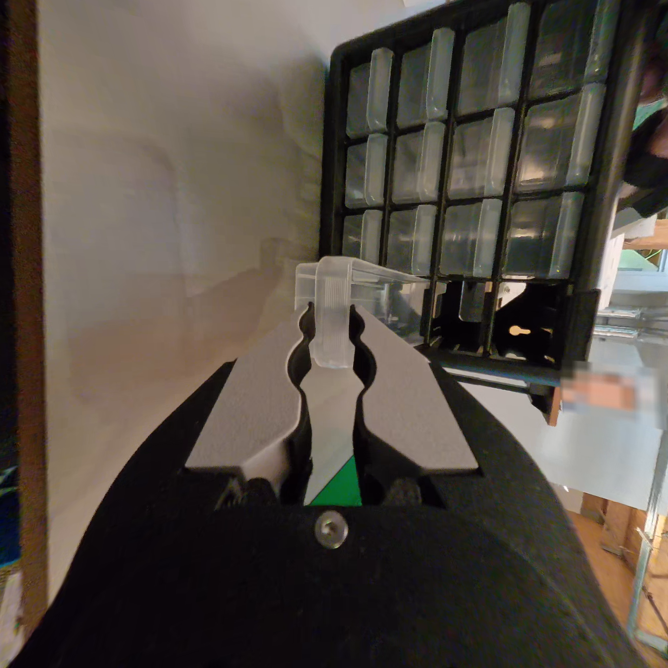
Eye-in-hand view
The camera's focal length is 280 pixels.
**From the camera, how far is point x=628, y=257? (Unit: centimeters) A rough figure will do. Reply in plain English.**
Maybe 326 cm.

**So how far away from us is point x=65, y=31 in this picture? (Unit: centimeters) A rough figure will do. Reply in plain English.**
Roughly 11 cm.

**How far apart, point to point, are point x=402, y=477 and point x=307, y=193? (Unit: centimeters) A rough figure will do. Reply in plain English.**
It's about 25 cm.

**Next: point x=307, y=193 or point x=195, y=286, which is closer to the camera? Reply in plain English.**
Point x=195, y=286, it seems.

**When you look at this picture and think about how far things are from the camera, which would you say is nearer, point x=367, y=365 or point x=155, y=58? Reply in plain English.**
Point x=367, y=365, by the look of it.

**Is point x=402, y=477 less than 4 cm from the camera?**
No

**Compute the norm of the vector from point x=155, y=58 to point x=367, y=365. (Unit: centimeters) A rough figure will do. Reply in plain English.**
approx 17 cm

